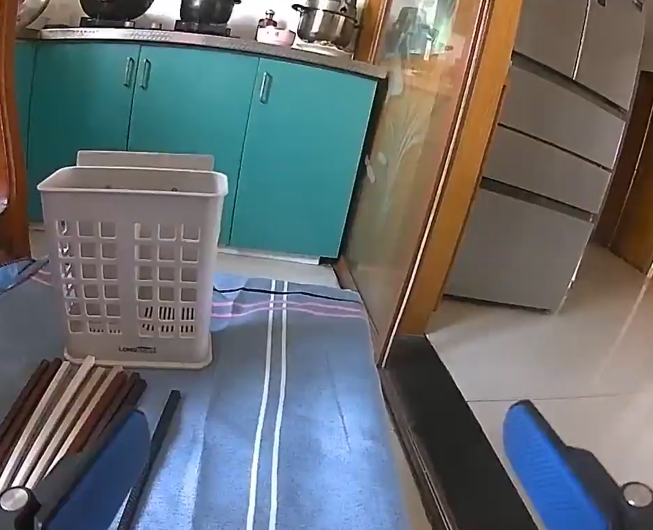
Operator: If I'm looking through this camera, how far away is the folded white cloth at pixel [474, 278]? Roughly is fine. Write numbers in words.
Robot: No folded white cloth in this image.
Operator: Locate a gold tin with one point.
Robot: No gold tin in this image.
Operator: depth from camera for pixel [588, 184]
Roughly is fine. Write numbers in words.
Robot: One hundred fifty-three centimetres.
